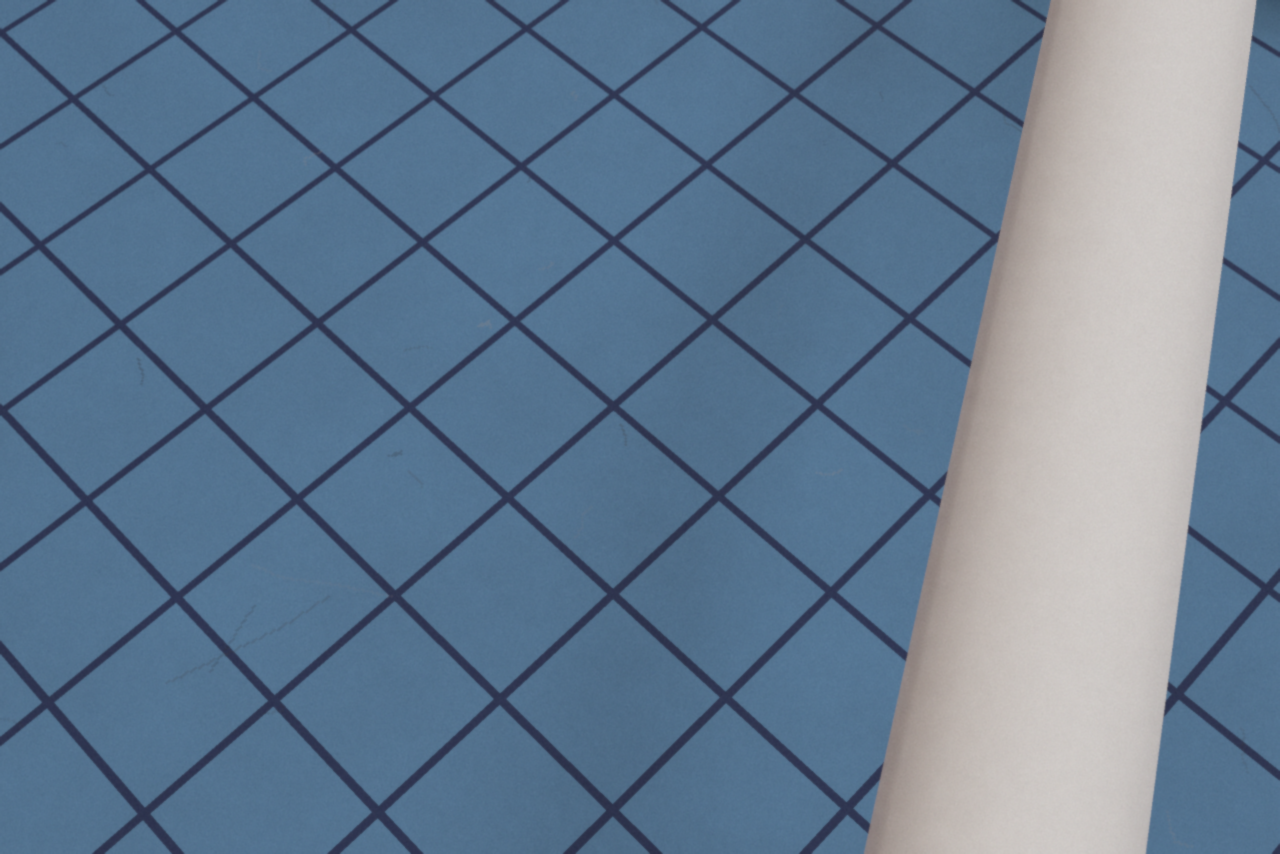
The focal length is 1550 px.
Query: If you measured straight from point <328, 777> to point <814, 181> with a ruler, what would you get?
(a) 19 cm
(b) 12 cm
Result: a
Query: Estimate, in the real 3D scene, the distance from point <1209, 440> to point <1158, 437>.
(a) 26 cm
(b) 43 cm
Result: a
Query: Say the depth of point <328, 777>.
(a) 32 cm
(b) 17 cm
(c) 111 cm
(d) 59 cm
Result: a
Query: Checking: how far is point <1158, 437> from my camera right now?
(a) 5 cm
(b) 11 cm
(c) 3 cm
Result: b
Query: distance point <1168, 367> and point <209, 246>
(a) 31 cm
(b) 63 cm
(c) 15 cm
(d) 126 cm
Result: a
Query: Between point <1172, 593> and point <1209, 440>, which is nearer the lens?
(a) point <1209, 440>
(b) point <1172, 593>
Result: b
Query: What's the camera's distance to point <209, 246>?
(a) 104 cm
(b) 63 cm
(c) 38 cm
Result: c
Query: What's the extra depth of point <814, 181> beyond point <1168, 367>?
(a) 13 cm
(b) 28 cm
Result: b
